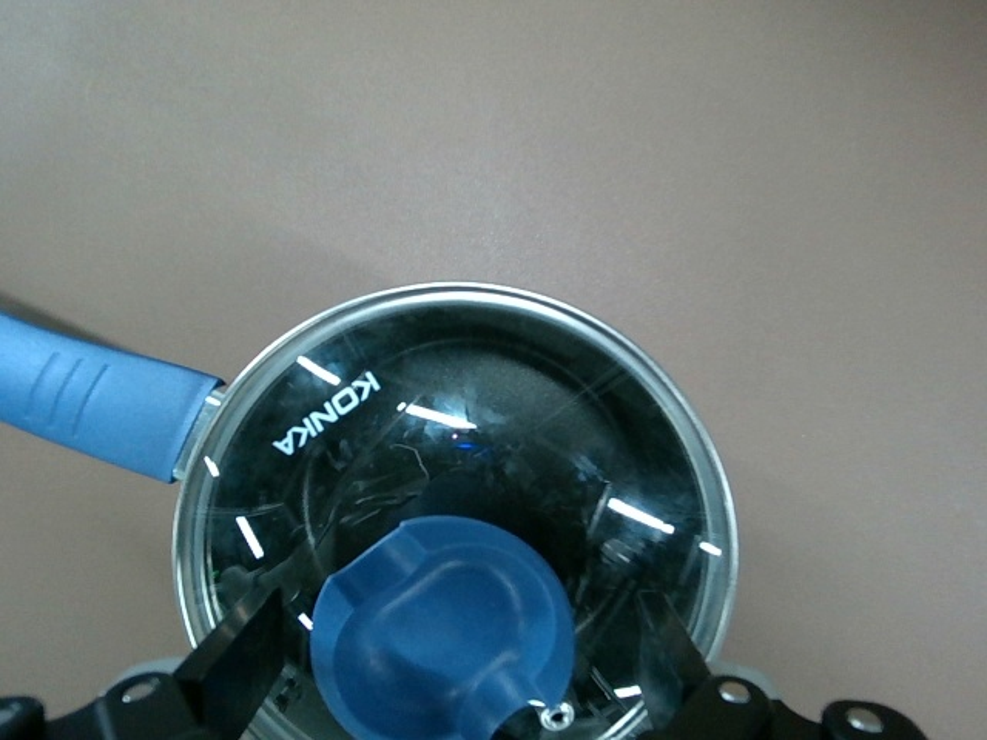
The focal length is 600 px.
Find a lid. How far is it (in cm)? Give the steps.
Pixel: (488, 404)
Edges: (177, 514), (731, 508)
Size in the image = sqrt((731 - 177)^2 + (514 - 508)^2) = 554 px
Real size ≈ 17.1 cm
Distance = focal length * real size / size in the image = 600 * 17.1 / 554 = 18.5 cm
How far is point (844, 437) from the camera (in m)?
0.268
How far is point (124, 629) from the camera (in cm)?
27.2
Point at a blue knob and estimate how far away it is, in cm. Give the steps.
Pixel: (443, 631)
Edges: (313, 628), (572, 628)
Size in the image = 572 - 313 = 259 px
Real size ≈ 6.0 cm
Distance = focal length * real size / size in the image = 600 * 6.0 / 259 = 13.9 cm
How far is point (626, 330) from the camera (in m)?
0.267
